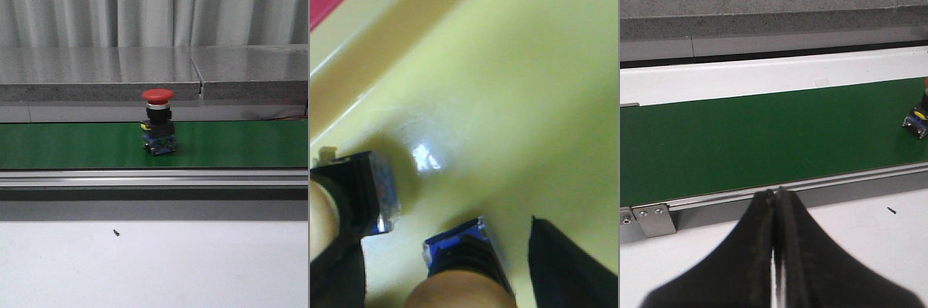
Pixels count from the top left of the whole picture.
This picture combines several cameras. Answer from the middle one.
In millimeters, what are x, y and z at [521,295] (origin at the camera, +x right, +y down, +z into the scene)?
(27, 67, 185)

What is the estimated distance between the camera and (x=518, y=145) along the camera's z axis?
18.0cm

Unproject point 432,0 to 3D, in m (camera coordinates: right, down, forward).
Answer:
(-0.014, -0.067, 0.165)

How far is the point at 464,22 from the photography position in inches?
6.95

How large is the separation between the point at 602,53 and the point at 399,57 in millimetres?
92

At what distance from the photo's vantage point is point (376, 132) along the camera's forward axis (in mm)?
183

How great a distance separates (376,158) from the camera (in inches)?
6.47

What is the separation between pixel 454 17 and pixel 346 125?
73 mm

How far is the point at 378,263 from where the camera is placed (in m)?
0.19

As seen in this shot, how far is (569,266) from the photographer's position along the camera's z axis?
8.7cm

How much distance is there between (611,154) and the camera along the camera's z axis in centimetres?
17.7

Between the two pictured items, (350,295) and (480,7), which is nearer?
(350,295)

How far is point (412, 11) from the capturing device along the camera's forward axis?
162mm

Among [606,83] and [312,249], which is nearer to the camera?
[312,249]

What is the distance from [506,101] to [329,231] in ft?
0.34

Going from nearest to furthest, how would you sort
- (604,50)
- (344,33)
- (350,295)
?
(350,295)
(344,33)
(604,50)

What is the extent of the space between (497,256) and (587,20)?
0.379ft

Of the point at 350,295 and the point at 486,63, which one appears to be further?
the point at 486,63

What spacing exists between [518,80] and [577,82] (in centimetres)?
2.6

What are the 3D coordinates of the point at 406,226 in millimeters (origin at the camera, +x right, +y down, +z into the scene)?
(-28, 35, 185)

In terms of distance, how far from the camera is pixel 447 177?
0.18m

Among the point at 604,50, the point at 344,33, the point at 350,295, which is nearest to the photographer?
the point at 350,295

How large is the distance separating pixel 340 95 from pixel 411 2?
2.11 inches
